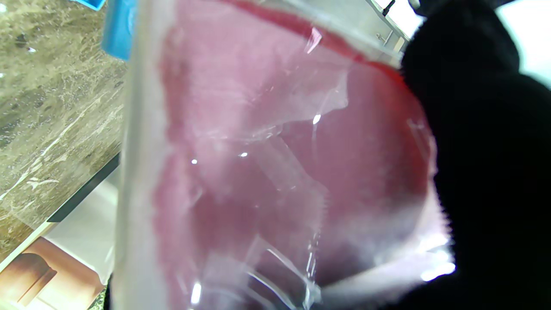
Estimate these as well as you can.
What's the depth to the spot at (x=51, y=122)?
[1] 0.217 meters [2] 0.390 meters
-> [1] 0.217 meters
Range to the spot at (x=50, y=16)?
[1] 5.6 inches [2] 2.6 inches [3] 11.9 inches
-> [1] 5.6 inches
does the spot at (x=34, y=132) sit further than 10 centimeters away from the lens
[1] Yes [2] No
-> [1] Yes
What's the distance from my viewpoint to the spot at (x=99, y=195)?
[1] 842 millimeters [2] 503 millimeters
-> [2] 503 millimeters
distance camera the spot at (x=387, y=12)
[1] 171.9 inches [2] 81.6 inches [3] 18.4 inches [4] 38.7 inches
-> [4] 38.7 inches
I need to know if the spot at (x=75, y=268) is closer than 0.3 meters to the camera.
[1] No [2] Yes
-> [1] No
